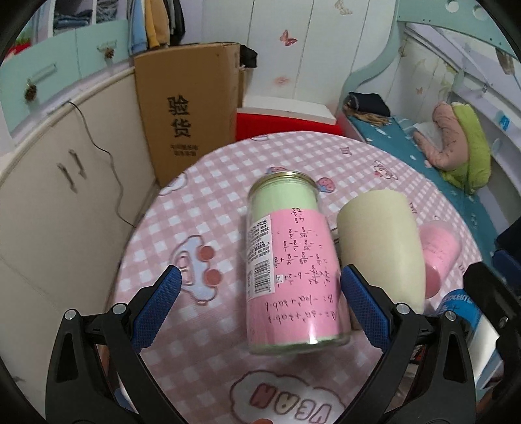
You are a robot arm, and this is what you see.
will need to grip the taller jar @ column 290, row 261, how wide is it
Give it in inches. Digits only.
2.4

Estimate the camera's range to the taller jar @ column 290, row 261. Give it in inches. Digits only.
4.4

